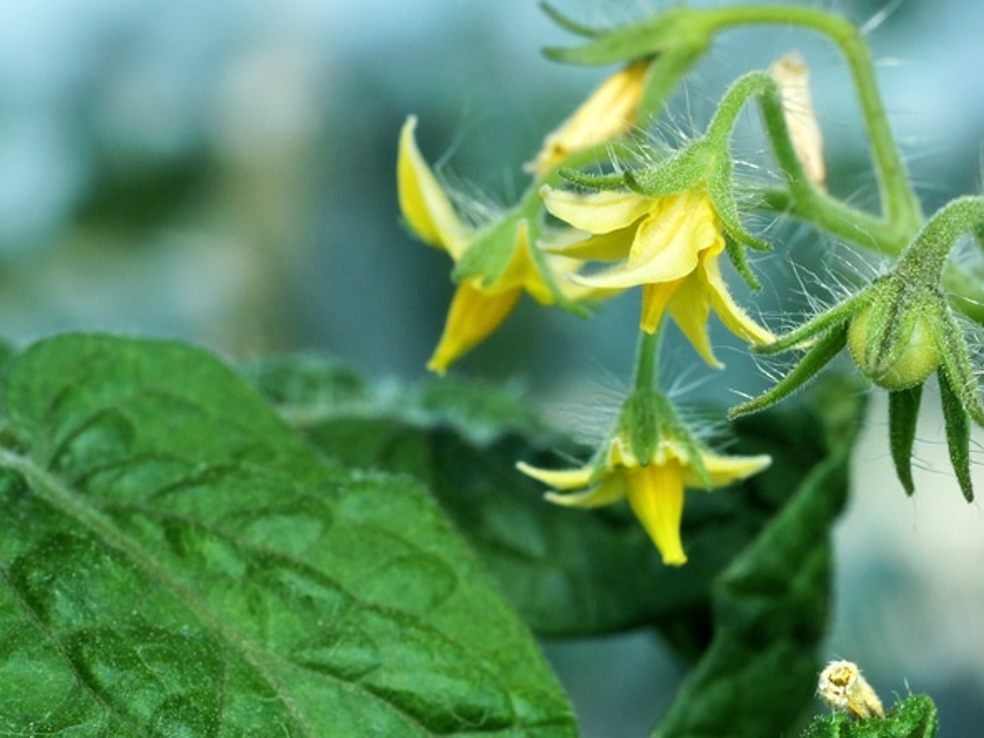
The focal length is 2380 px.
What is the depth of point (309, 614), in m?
0.15
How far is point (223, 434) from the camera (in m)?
0.17
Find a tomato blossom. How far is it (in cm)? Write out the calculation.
Position in the image: (649, 484)
Edges: (519, 467), (772, 461)
Size in pixels = √((772 - 519)² + (467 - 461)²) = 253 px
Physical size ≈ 1.7 cm
Distance = focal length × physical size / size in pixels = 2380 × 1.7 / 253 = 16.0 cm
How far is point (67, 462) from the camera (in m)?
0.16
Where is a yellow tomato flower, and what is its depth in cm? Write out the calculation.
Position in the image: (461, 236)
Edges: (398, 143), (504, 319)
Size in pixels = √((504 - 398)² + (319 - 143)²) = 205 px
Physical size ≈ 1.4 cm
Distance = focal length × physical size / size in pixels = 2380 × 1.4 / 205 = 16.3 cm
